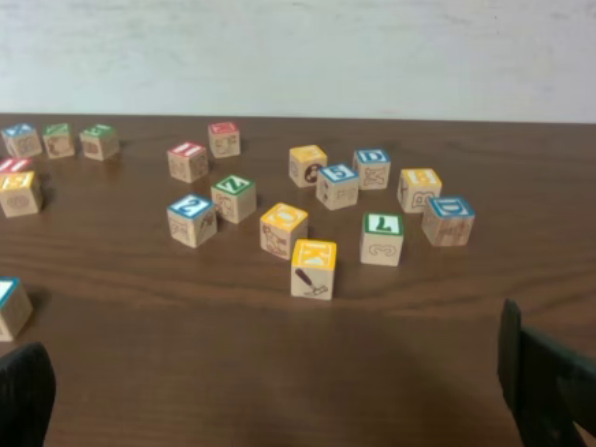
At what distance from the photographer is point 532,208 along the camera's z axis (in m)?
0.435

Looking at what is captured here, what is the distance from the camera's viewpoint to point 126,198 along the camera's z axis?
0.430 m

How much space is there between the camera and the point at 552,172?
495 millimetres

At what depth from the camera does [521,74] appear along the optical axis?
57.1 centimetres

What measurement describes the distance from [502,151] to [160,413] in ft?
1.530

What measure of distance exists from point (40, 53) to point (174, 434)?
1.771 ft

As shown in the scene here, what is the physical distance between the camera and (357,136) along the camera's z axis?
560mm

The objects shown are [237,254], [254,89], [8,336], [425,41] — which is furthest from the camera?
[254,89]

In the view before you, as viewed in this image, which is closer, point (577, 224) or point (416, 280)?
point (416, 280)

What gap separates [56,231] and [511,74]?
0.555 metres

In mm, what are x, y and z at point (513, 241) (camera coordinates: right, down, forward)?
(183, 15, 391)

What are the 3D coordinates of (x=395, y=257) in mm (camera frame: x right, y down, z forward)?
(76, 27, 354)

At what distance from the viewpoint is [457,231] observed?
0.373 meters

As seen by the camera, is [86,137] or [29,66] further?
[29,66]

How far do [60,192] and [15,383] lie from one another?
0.412m

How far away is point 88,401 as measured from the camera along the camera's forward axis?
0.253 metres

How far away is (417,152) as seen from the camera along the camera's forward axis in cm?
52.4

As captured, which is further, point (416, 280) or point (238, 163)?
point (238, 163)

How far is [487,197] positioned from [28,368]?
0.440m

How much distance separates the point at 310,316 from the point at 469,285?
125mm

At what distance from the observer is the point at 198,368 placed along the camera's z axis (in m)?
0.275

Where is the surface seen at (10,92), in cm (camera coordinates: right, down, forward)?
(-40.4, -18.4, 58.8)

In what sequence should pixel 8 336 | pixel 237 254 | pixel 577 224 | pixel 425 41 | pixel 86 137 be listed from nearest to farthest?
pixel 8 336 < pixel 237 254 < pixel 577 224 < pixel 86 137 < pixel 425 41
